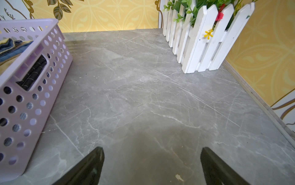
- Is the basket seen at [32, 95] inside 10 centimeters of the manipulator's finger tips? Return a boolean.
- False
